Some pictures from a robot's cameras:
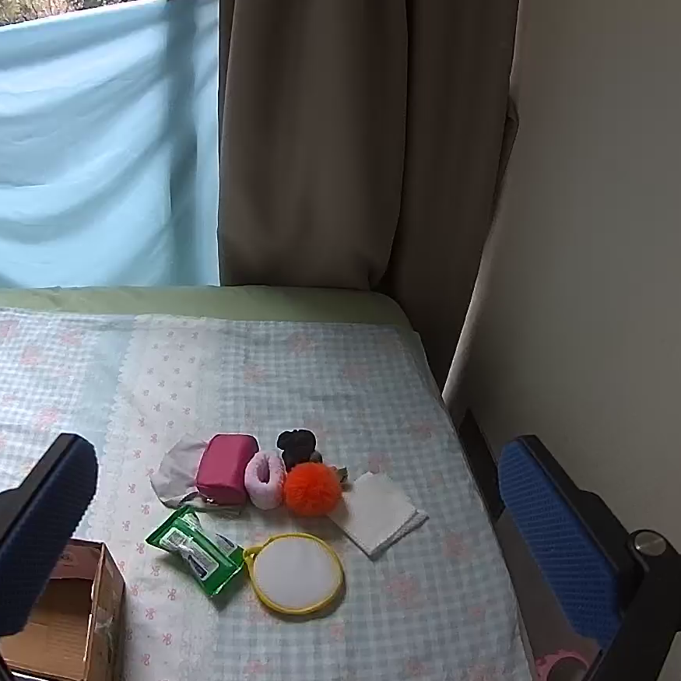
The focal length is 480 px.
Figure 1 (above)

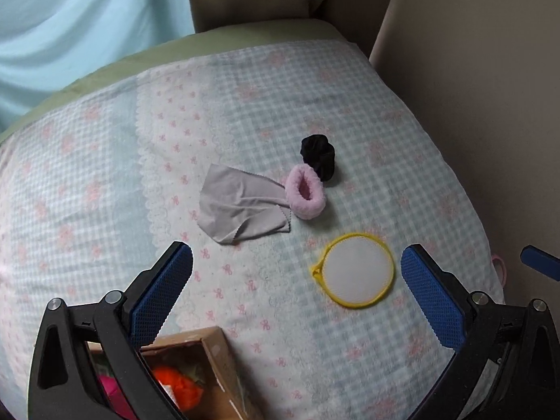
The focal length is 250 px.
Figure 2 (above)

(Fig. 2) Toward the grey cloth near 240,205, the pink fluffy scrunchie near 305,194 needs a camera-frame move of 10 centimeters left, 2 centimeters down and 1 centimeter forward.
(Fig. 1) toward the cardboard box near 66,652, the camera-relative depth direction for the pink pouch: closer
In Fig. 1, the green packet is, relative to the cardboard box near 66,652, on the right.
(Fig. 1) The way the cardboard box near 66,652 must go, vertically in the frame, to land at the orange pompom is up.
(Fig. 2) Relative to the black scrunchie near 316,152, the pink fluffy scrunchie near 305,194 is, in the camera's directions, 2 centimeters left, 6 centimeters down and 2 centimeters back.
